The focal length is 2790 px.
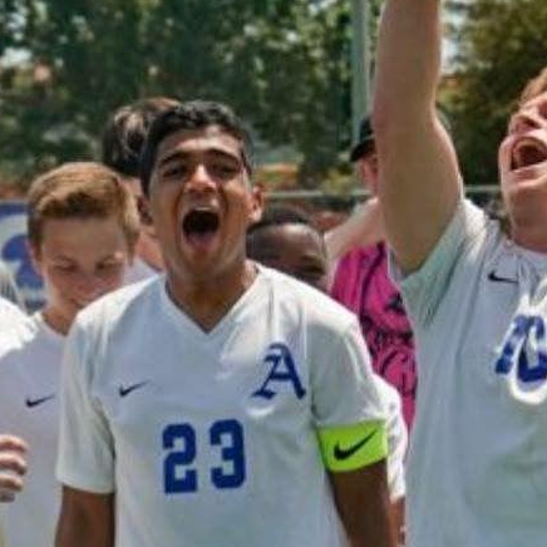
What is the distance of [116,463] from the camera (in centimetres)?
628

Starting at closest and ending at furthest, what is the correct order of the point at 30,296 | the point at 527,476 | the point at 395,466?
1. the point at 527,476
2. the point at 395,466
3. the point at 30,296

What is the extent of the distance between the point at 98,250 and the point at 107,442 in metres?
1.21

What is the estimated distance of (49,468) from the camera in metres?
7.22

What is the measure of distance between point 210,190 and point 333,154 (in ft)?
54.6

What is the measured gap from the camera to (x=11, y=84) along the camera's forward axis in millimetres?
26226

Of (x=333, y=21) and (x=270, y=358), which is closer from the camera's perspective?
(x=270, y=358)

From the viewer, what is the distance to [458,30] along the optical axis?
134ft

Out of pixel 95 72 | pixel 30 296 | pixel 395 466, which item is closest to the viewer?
pixel 395 466

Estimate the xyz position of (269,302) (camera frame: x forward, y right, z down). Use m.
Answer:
(6.30, -0.01, 0.07)

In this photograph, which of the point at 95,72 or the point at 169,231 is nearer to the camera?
the point at 169,231

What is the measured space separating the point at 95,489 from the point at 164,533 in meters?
0.22

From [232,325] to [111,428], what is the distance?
1.17 feet

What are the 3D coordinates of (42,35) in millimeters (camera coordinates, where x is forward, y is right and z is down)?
(25550, -2114, -2172)

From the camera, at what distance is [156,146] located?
6416mm

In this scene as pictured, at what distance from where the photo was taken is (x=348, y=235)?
962cm

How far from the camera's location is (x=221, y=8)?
24.3m

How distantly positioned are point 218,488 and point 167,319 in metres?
0.42

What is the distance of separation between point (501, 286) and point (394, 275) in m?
0.27

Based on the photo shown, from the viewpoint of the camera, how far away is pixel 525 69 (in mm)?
39726

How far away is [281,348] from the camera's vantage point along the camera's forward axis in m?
6.20

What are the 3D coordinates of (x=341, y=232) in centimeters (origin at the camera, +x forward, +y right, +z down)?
(972, 24, -14)

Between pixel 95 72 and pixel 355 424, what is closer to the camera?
pixel 355 424
